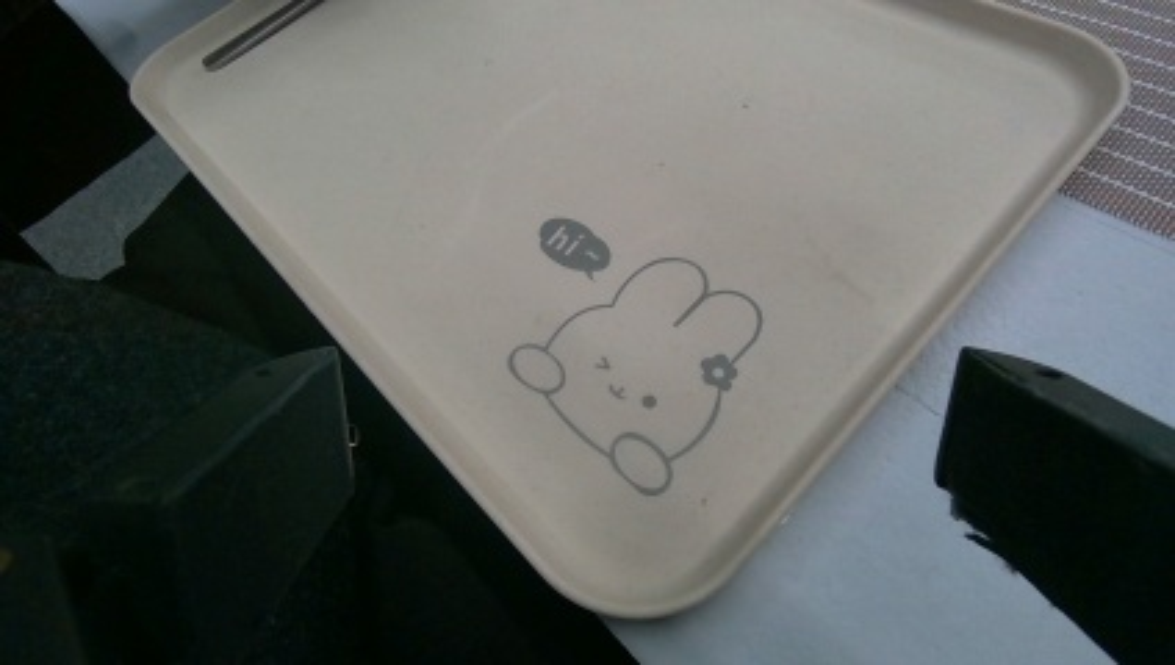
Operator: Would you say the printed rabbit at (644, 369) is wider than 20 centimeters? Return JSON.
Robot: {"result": false}
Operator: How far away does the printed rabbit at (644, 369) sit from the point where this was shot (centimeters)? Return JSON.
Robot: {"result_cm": 19.5}
